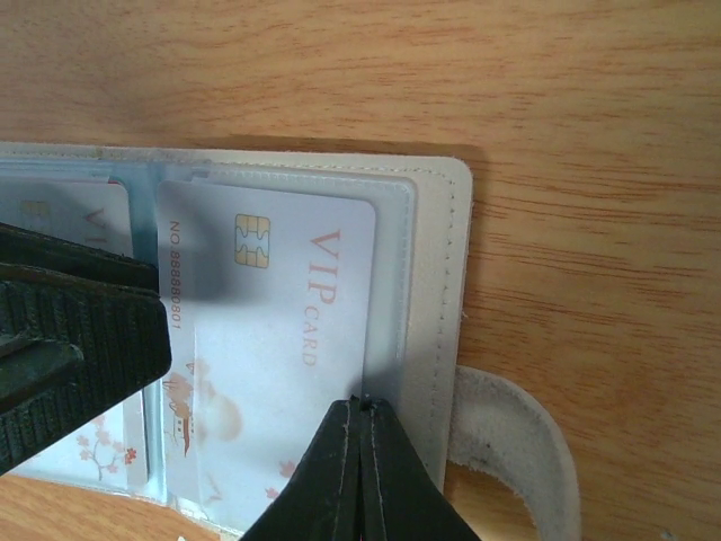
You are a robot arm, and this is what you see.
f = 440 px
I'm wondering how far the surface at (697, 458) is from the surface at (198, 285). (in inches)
4.1 inches
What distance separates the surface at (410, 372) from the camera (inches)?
3.5 inches
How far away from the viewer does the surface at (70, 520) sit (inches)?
6.3 inches
